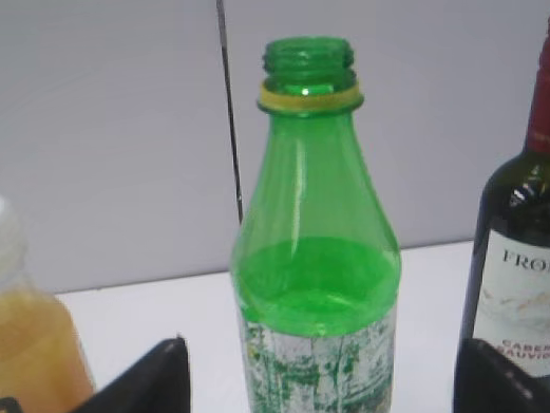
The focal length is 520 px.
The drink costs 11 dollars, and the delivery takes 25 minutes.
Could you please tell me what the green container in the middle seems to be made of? It seems to be made of translucent plastic.
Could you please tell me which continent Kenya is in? Kenya is in Africa.
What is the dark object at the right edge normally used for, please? It is normally used for storing and pouring wine.
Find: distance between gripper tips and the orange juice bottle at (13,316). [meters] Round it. roughly 0.14 m
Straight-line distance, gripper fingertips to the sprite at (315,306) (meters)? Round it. roughly 0.05 m
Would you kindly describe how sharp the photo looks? The photo looks somewhat soft and slightly blurry.
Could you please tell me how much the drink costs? 11 dollars
